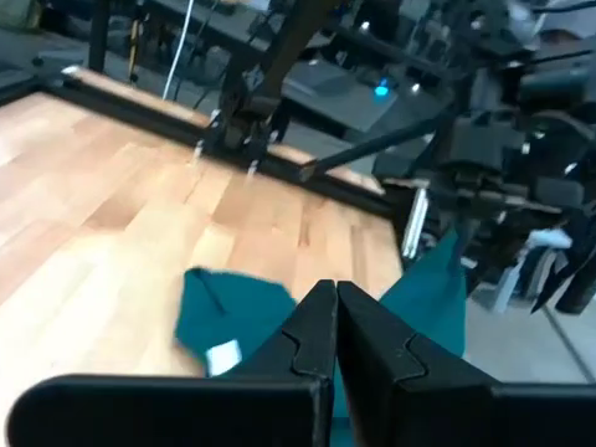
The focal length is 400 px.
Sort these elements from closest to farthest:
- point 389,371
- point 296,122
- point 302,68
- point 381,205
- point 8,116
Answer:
point 389,371 → point 8,116 → point 381,205 → point 296,122 → point 302,68

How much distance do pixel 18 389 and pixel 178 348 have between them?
140 mm

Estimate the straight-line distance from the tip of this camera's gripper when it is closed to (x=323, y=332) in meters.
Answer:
0.04

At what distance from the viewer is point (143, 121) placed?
770 mm

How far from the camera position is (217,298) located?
486 millimetres

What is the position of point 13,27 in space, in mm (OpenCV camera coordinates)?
(-2290, -1571, 3196)

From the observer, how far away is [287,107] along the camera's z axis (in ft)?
3.53

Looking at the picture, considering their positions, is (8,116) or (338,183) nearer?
(8,116)

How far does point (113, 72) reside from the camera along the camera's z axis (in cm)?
247.2

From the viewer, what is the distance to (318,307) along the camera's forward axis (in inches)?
3.39

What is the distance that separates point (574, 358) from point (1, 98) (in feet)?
9.31

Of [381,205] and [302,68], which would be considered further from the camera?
[302,68]

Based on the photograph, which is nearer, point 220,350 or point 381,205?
point 220,350

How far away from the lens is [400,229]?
805 millimetres

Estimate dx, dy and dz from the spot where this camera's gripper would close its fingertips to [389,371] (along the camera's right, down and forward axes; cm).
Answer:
(0.5, 0.2, -4.8)

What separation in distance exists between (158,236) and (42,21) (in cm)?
372.5

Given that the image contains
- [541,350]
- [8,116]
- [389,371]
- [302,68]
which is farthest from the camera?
[541,350]

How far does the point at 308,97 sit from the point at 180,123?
42.3cm

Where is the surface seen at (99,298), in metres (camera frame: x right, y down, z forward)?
(-0.213, 0.081, 0.428)

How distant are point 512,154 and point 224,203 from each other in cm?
44.7

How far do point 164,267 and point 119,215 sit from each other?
111 millimetres

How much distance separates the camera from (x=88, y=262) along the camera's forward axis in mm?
464

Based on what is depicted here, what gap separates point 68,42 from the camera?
3355 millimetres

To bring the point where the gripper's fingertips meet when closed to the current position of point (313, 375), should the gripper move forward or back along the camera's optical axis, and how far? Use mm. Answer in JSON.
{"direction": "back", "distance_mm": 51}

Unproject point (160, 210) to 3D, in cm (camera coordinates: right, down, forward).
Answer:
(-20.3, -1.9, 59.2)

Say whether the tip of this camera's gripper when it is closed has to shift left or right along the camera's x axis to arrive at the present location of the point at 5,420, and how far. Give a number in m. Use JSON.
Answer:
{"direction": "left", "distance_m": 0.238}

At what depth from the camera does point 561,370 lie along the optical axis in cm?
216.9
